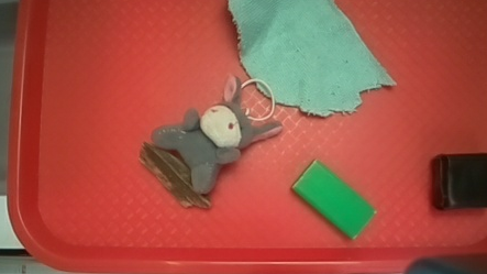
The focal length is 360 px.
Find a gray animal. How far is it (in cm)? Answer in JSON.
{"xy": [212, 138], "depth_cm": 24.6}
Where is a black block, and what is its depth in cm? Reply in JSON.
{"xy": [467, 182], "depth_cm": 26.7}
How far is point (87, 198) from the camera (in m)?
0.280
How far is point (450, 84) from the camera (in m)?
0.290
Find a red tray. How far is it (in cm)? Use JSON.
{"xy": [99, 35], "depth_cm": 28.7}
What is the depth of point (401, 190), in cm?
28.5
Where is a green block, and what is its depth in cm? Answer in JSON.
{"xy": [333, 197], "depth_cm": 26.9}
